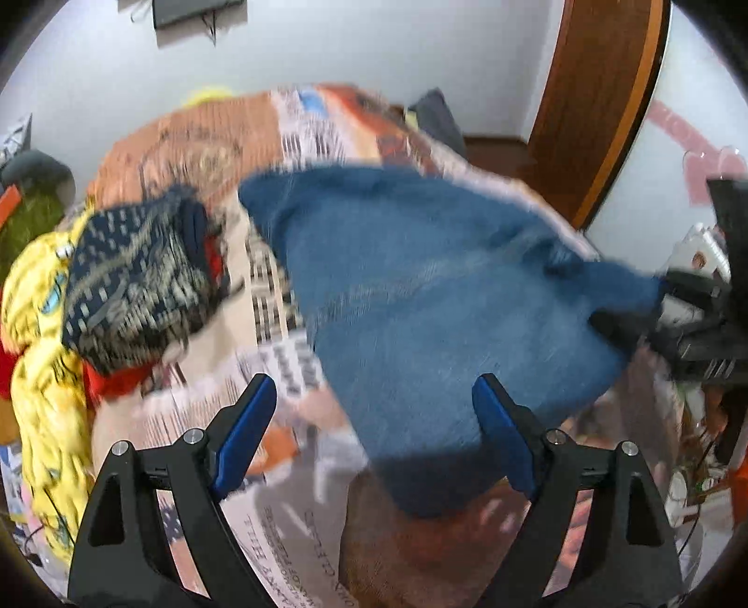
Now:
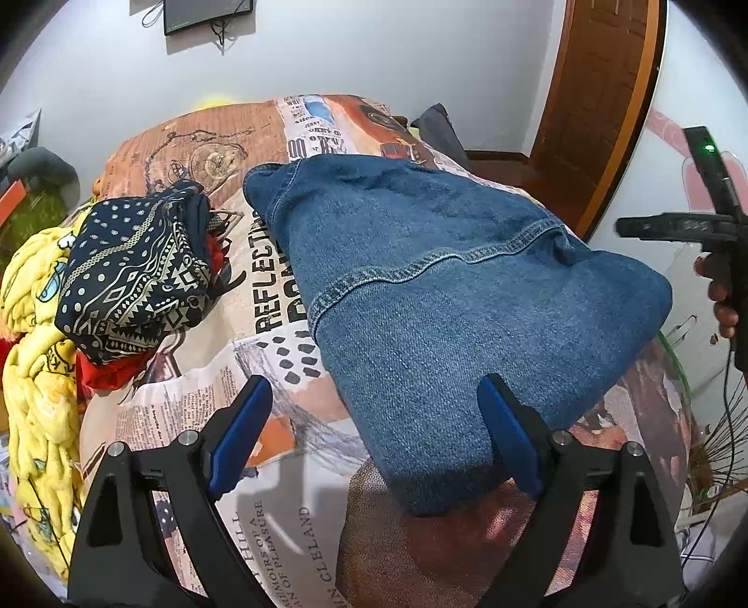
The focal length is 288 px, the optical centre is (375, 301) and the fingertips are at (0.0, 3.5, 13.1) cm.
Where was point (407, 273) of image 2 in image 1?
[402, 286]
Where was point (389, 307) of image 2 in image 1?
[384, 320]
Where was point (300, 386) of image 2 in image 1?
[301, 397]
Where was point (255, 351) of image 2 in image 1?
[257, 363]
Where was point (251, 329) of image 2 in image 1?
[252, 339]
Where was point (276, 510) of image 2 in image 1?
[282, 513]
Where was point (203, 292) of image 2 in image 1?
[204, 302]
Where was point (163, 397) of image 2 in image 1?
[172, 406]
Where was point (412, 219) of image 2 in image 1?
[407, 229]
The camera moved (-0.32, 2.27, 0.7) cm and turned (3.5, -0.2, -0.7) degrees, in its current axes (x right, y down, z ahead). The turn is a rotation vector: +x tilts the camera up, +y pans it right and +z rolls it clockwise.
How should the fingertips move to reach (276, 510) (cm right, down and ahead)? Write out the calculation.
Match in image 1: (282, 513)
Lens distortion: too large to triangulate
Estimated depth ≈ 11.7 cm
Right of the camera ≈ -5.3 cm
Down from the camera ≈ 11.2 cm
Offset = (right, down, depth) - fingertips = (-5.3, 11.2, 11.7) - (0.0, 3.5, 13.1) = (-5.3, 7.7, -1.4) cm
Between the fingers? no
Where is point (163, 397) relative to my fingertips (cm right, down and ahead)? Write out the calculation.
Match in image 1: (172, 406)
Lens distortion: too large to triangulate
Estimated depth ≈ 19.4 cm
Right of the camera ≈ -18.8 cm
Down from the camera ≈ 8.6 cm
Offset = (right, down, depth) - fingertips = (-18.8, 8.6, 19.4) - (0.0, 3.5, 13.1) = (-18.8, 5.1, 6.3) cm
Between the fingers? no
